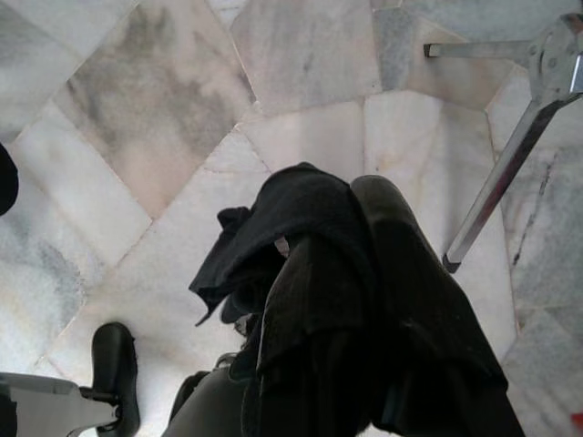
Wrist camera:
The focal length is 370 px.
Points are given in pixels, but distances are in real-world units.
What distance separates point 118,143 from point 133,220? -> approx. 5.7 inches
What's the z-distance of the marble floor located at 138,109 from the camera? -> approx. 26.6 inches
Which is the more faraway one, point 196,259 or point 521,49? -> point 196,259
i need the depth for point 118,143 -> approx. 26.3 inches
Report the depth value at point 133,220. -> approx. 25.6 inches
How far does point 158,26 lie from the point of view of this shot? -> approx. 27.4 inches
